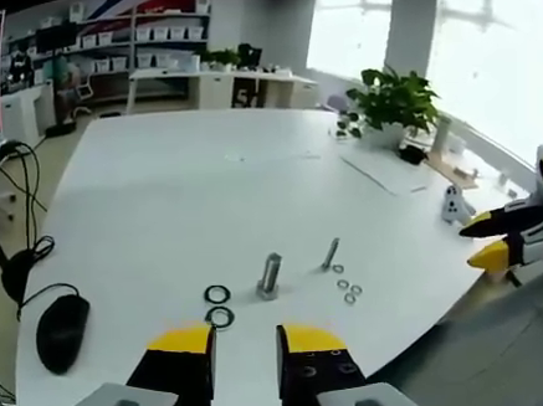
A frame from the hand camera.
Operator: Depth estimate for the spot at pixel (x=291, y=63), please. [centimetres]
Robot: 447.5 cm
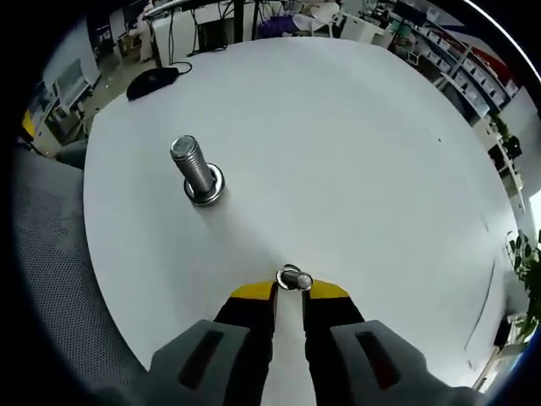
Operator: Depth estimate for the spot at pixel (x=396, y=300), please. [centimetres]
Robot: 13.2 cm
